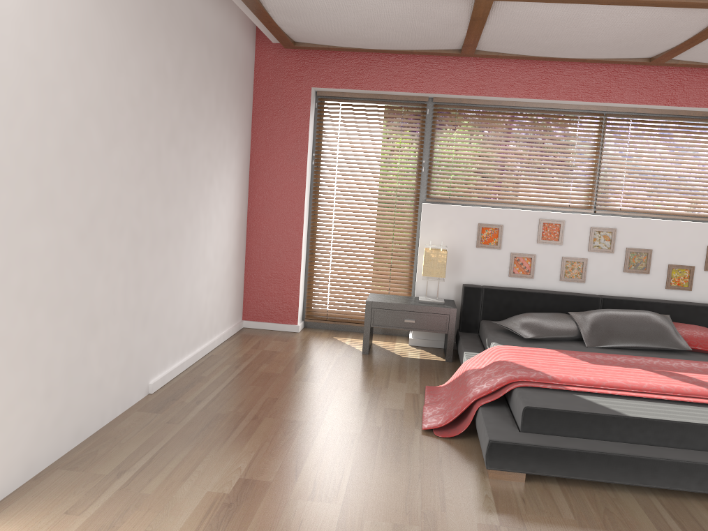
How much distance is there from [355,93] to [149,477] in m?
3.71

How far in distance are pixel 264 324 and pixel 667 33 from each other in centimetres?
372

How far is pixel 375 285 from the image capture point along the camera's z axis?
18.0 feet

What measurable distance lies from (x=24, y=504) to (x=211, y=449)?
819mm

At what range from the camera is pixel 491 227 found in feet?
16.6

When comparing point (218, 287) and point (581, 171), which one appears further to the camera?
point (581, 171)

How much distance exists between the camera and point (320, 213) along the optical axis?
5.48 meters

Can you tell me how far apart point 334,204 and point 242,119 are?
3.52 feet

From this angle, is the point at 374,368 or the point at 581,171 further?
the point at 581,171

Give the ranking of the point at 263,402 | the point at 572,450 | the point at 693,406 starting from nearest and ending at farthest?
the point at 572,450 < the point at 693,406 < the point at 263,402

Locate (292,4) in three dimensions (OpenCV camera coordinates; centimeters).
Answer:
(-38, -160, 380)

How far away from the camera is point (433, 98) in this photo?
531 cm

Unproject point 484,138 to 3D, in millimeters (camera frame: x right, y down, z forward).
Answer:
(1112, -1080, 5260)

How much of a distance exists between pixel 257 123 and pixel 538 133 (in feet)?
7.81

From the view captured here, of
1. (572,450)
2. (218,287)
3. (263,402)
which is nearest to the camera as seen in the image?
(572,450)

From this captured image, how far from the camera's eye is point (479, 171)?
17.4ft

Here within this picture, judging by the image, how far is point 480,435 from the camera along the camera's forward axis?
2985 mm

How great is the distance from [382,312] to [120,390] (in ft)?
7.02

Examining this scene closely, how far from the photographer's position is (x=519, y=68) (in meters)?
5.01

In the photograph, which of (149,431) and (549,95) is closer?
(149,431)

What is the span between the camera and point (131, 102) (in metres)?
3.12

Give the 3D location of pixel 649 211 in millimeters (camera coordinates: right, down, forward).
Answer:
(2476, -457, 5192)

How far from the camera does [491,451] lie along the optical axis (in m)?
2.76
